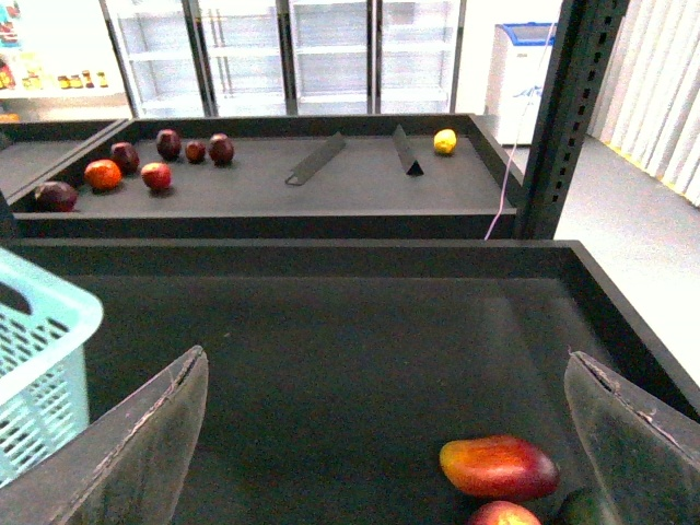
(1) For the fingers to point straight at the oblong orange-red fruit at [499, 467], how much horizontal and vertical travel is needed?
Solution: Roughly 14.9 cm right and 34.2 cm down.
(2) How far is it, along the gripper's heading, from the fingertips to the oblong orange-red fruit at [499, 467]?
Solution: 21.5 cm or so.
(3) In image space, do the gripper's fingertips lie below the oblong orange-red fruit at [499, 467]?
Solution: No.
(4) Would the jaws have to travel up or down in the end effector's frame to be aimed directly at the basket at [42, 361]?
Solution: You'd move down.
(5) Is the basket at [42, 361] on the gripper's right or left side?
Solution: Left, no doubt.
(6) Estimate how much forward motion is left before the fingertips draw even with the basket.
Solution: 16.7 cm along the approach axis.
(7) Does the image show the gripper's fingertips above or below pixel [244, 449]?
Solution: In the image, the gripper's fingertips are above pixel [244, 449].
